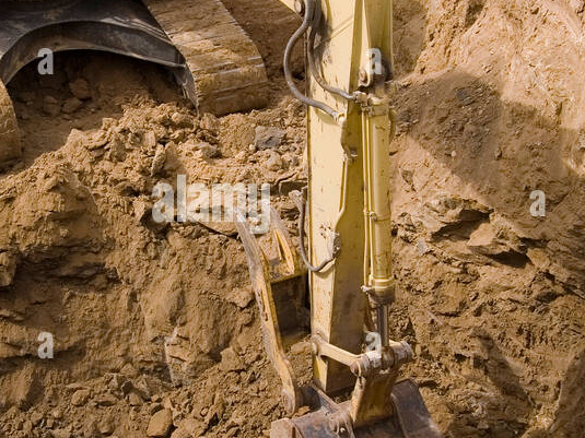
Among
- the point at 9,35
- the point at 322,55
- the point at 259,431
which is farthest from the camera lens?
the point at 9,35

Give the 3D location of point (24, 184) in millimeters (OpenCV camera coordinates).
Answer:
(-1705, -224, 8752)

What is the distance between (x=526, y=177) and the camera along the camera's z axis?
814 centimetres

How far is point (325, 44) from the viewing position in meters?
6.25

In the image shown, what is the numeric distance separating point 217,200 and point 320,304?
2255 millimetres

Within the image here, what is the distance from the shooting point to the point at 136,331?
8.50 meters

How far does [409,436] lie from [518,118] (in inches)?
89.1

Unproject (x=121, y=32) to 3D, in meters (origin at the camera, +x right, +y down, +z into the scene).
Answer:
(-1.27, -1.39, 10.31)

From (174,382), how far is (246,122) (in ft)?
7.39

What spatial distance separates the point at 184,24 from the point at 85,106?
947 millimetres

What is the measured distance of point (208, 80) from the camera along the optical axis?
982 centimetres

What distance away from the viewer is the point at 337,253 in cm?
647

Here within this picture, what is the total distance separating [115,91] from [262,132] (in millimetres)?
1349

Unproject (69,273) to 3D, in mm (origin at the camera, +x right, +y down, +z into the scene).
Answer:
(-1400, 343, 8630)

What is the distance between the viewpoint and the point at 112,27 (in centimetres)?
1033

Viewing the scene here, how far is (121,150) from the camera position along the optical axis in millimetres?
9090

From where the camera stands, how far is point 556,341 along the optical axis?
310 inches

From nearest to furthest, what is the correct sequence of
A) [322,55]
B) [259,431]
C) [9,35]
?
[322,55] < [259,431] < [9,35]

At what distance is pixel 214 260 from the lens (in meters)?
8.55

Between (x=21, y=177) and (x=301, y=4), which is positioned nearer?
(x=301, y=4)

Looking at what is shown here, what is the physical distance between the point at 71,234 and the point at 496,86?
9.15ft

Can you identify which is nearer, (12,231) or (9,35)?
(12,231)

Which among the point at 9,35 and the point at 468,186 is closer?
the point at 468,186
